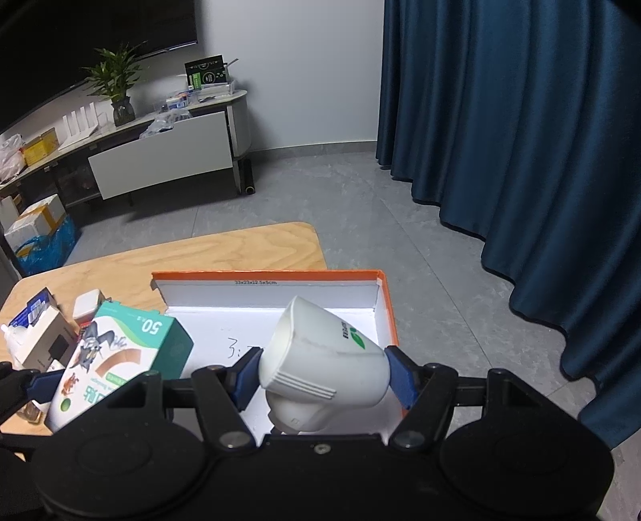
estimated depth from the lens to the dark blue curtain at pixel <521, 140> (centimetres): 61.2
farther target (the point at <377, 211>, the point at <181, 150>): point at <377, 211>
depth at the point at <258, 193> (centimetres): 127.1
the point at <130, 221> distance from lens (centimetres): 116.1
